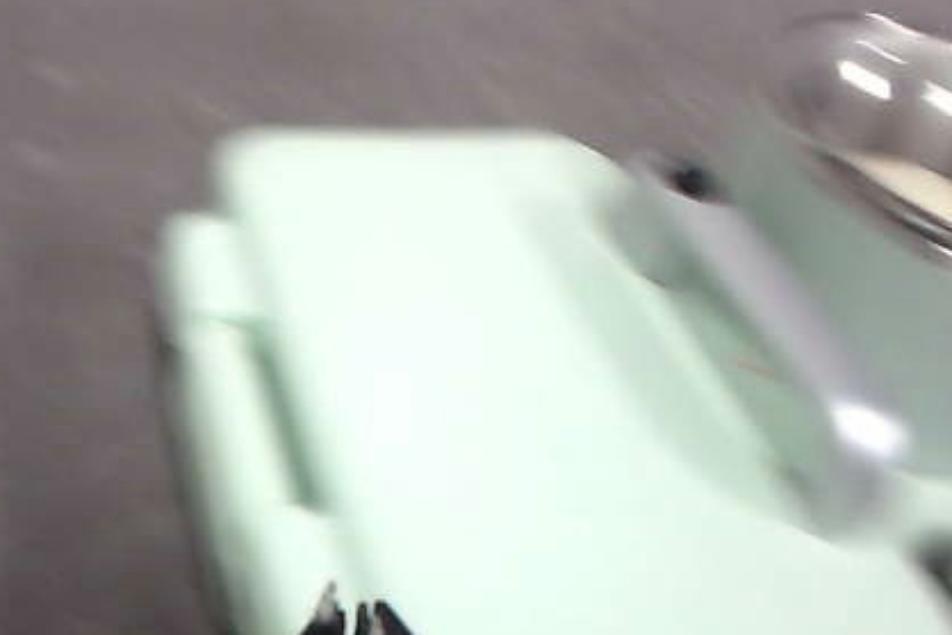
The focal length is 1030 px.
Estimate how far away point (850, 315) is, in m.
0.348
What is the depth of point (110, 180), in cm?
49.3
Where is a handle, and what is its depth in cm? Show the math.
Position in the image: (816, 401)
Endpoints: (719, 358), (808, 295)
Apparent size = sqrt((808 - 719)^2 + (358 - 295)^2) = 109 px
Real size ≈ 3.3 cm
Distance from the camera = focal length * real size / apparent size = 1030 * 3.3 / 109 = 31.2 cm
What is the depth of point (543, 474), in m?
0.294
